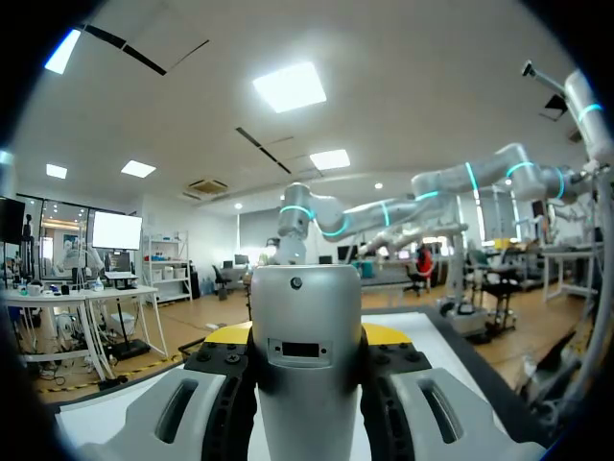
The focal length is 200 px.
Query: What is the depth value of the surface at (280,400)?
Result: 0.07 m
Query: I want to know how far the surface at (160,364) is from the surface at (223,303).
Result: 2.95 m
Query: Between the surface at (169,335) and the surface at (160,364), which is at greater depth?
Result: the surface at (169,335)
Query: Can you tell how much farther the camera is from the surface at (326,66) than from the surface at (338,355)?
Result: 1.32 m
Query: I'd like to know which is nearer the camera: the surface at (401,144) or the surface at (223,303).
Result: the surface at (401,144)
